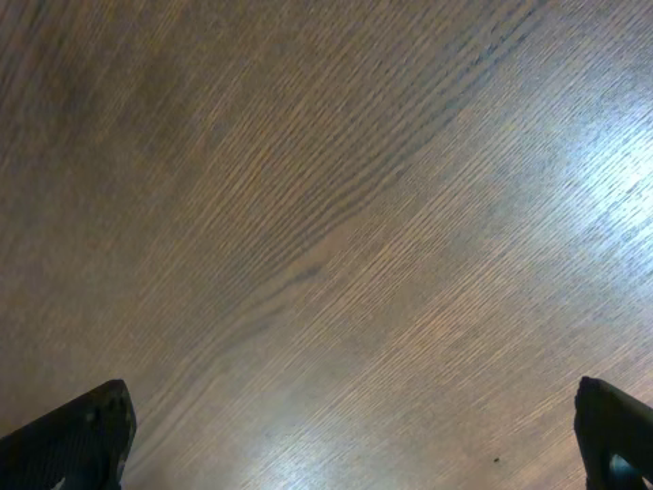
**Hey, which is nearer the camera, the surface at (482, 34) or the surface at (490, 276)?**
The surface at (482, 34)

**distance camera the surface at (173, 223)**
25.5cm

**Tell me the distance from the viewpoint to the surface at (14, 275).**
27.5cm

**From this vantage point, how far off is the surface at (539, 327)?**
27.0cm

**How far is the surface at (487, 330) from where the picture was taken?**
27.3cm

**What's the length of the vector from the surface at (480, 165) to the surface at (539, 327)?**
11.4cm

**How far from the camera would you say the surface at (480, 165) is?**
23.1cm

